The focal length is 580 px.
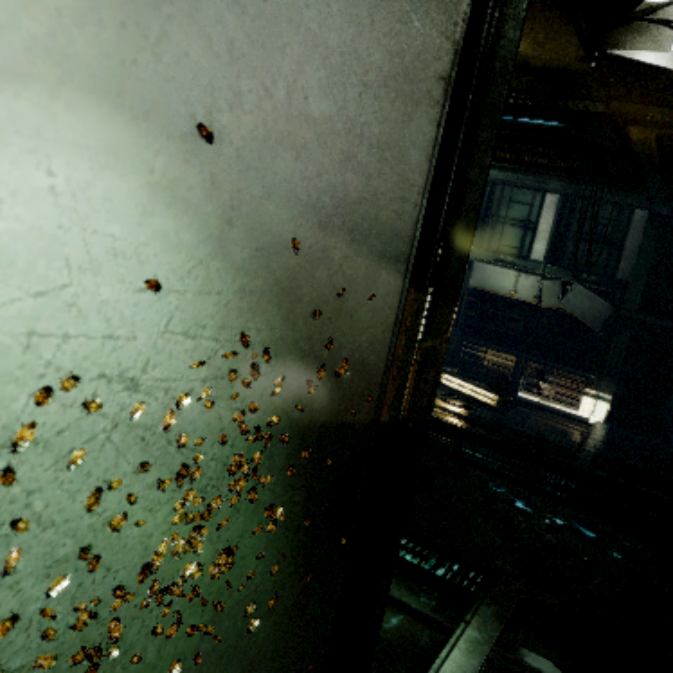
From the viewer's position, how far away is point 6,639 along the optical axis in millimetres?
936

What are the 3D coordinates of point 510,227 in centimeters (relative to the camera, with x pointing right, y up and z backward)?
(383, 240, -1212)

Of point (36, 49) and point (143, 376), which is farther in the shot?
point (143, 376)

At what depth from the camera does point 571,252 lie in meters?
11.5

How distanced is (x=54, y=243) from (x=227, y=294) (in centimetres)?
35

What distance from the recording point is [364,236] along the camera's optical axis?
145cm

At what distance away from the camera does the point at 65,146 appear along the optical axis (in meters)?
0.77

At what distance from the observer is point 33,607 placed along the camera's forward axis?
958 mm

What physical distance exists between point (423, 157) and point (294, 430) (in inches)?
32.6

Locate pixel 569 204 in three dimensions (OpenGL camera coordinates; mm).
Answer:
(4898, 2780, -11416)

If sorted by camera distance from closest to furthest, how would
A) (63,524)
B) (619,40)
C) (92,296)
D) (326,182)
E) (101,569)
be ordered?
(92,296) → (63,524) → (101,569) → (326,182) → (619,40)

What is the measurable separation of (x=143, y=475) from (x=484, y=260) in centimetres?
1214

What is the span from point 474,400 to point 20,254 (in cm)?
1075

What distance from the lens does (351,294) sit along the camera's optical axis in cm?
148

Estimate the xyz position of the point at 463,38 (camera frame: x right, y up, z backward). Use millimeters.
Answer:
(370, 863, -1582)

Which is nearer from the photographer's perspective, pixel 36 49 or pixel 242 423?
pixel 36 49

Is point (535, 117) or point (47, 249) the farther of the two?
point (535, 117)

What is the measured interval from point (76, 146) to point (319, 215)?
1.87 feet

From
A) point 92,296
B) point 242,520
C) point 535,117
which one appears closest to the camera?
point 92,296

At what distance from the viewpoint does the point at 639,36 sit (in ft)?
10.8

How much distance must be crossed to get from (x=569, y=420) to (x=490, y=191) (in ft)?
17.0

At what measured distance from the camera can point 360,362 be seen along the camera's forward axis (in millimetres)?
1626

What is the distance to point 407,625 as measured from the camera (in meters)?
4.70
